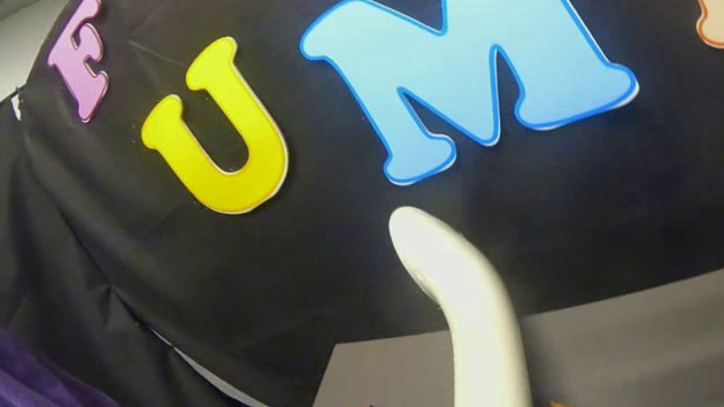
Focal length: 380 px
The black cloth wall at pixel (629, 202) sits 39.0 centimeters from the camera.
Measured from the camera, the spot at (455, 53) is 40.0 centimeters away.
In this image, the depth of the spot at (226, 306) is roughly 81.7 centimeters.
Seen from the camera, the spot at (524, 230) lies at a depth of 47.4 centimeters.
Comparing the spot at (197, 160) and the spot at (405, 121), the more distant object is the spot at (197, 160).
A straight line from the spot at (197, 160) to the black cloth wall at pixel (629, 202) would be 69.4 centimeters long.
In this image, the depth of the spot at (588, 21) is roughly 31.2 centimeters.
